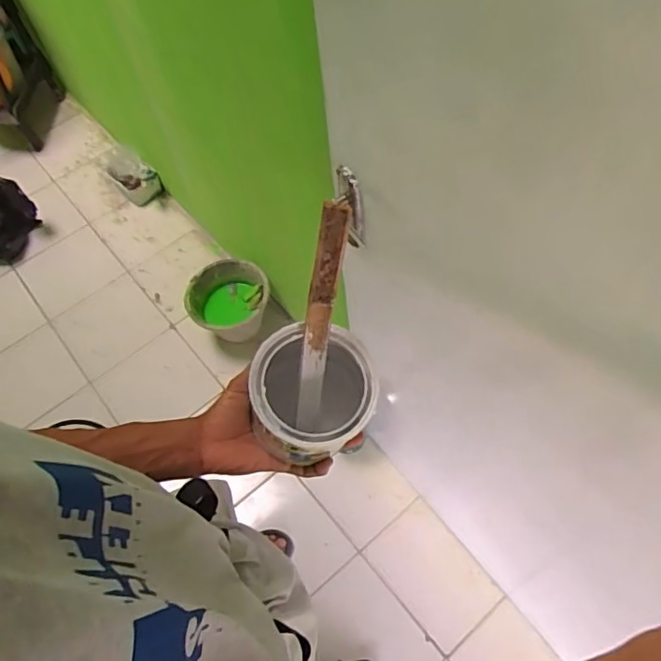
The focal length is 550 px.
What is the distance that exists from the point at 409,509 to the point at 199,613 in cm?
122.7

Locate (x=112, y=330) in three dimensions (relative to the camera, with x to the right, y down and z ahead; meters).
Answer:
(-0.766, 0.002, 1.948)

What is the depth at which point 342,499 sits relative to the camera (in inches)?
58.76

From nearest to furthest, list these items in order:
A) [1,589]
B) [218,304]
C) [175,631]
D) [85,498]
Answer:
[1,589] → [175,631] → [85,498] → [218,304]

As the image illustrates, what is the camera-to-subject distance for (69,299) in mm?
2034

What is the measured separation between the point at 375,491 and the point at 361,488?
0.040m

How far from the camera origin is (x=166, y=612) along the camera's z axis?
283mm

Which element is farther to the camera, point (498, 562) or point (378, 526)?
point (378, 526)

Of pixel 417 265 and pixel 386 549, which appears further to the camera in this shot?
pixel 386 549

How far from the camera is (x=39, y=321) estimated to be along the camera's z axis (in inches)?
78.19

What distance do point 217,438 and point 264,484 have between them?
40.50 inches

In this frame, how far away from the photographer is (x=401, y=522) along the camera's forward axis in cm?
145.8

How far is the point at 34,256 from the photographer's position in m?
2.175

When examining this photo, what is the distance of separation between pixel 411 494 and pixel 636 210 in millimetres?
1192

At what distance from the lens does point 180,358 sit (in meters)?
1.848

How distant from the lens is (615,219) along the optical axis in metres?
0.435

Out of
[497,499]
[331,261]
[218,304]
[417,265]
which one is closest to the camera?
[331,261]

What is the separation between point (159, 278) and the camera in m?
2.014

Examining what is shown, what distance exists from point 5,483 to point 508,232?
1.579 ft

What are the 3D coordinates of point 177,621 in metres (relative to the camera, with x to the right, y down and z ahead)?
(-0.080, 0.152, 0.290)

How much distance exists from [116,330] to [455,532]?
51.17 inches

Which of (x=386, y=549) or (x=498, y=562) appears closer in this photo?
(x=498, y=562)

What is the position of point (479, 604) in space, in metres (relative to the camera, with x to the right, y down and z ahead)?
(0.355, 0.653, 1.321)
